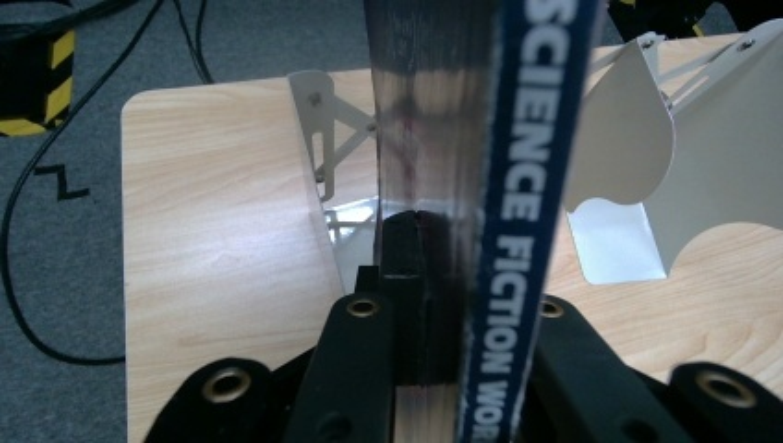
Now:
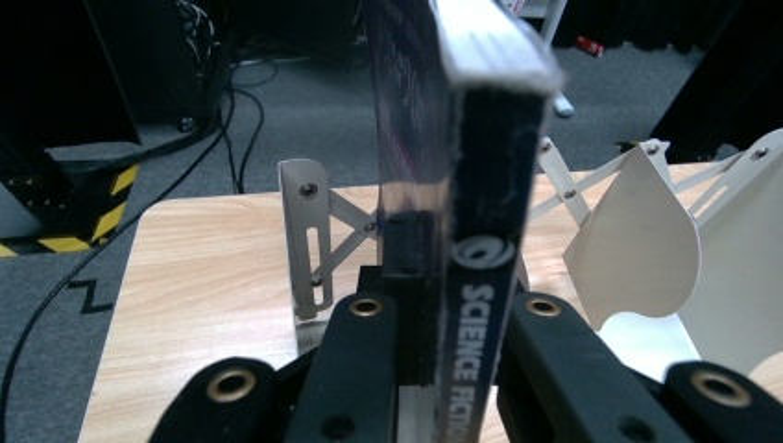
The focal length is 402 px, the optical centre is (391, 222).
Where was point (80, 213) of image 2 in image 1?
[21, 91]
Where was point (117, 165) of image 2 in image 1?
[48, 30]
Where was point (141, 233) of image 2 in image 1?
[127, 129]
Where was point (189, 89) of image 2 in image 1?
out of view
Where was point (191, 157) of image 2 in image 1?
[135, 21]
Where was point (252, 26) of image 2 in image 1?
out of view
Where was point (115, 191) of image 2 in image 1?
[55, 63]
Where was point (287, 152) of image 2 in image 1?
[246, 13]
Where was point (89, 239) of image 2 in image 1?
[42, 120]
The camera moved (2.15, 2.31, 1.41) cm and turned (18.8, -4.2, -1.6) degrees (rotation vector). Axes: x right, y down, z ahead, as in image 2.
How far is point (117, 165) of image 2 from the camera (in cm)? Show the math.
Match in image 1: (48, 30)
Lens distortion: small
With the camera's turn undone = (48, 30) rotated by (-18.8, 4.2, 1.6) degrees = (127, 173)
Parallax in x = 127 − 117 = 10 px
Pixels from centre = 127 − 391 = -264 px
Depth = (focal length × move right − pixels from centre × move ahead) ÷ parallax = (402 × 2.15 − (-264) × 1.41) ÷ 10 = (864.3 − (-372.24)) ÷ 10 = 1236.54 ÷ 10 = 123.7 cm
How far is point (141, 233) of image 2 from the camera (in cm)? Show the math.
Match in image 1: (127, 129)
Lens distortion: small
With the camera's turn undone = (127, 129) rotated by (-18.8, 4.2, 1.6) degrees = (173, 257)
Parallax in x = 173 − 141 = 32 px
Pixels from centre = 173 − 391 = -218 px
Depth = (focal length × move right − pixels from centre × move ahead) ÷ parallax = (402 × 2.15 − (-218) × 1.41) ÷ 32 = (864.3 − (-307.38)) ÷ 32 = 1171.68 ÷ 32 = 36.6 cm
